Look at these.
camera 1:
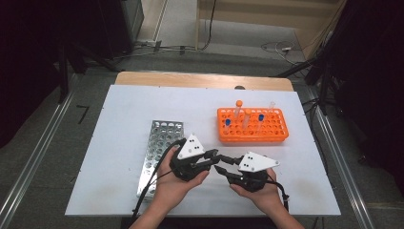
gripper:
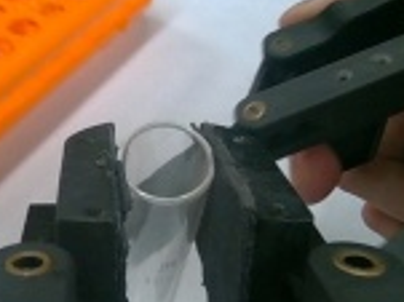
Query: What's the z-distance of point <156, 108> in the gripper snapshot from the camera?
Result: Approximately 0.337 meters
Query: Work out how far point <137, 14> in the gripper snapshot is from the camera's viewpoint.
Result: Approximately 0.399 meters
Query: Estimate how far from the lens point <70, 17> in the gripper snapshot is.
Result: Approximately 0.297 meters
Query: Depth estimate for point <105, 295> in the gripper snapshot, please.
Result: Approximately 0.080 meters
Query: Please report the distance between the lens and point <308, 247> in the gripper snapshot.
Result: Approximately 0.083 meters
